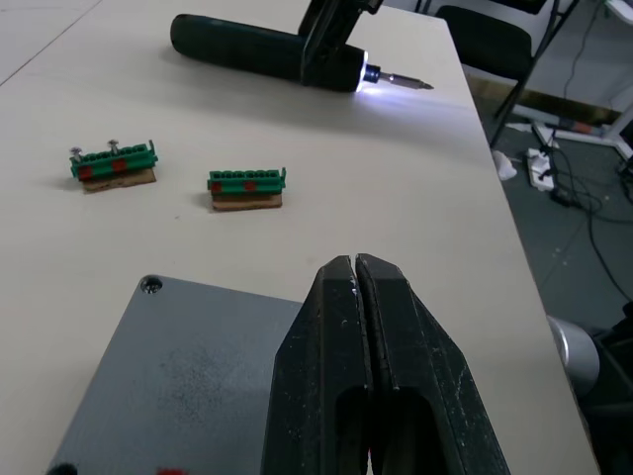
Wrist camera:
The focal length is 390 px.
- Going by depth from the camera, is the spot at pixel [302, 222] the nearer one relative to the lid seen at [178, 366]? Reply YES or NO.
= NO
- Depth-wise, which is further back, the spot at pixel [168, 401] or the spot at pixel [376, 81]?
= spot at pixel [376, 81]
- distance from camera to the spot at pixel [403, 320]? I need it in millimetres. Just the number.
= 67
- How much distance separates the camera from the spot at pixel [176, 104]? I need it in millimetres. Just the number.
= 298
- Say which is more distant from the camera: the spot at pixel [488, 225] or the spot at pixel [113, 182].
= spot at pixel [488, 225]
- Using depth, how far is the spot at pixel [403, 320] from the lid seen at [178, 366]? I need it in millimetres. Just the number.
= 83
